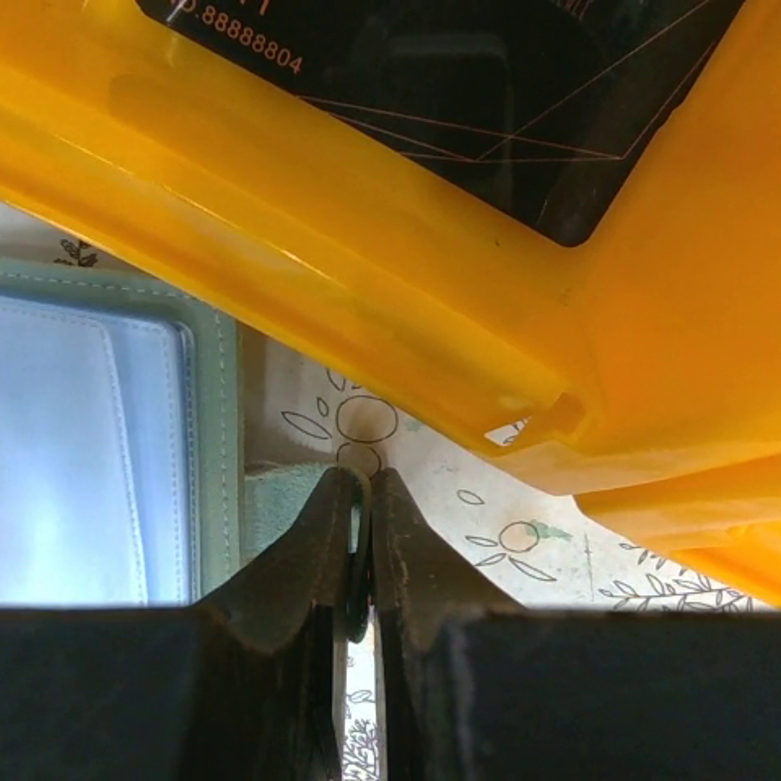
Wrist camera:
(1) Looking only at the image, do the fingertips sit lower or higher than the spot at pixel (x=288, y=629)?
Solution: Higher.
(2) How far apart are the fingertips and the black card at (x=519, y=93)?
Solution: 8.1 cm.
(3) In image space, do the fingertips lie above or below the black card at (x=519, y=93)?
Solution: Below.
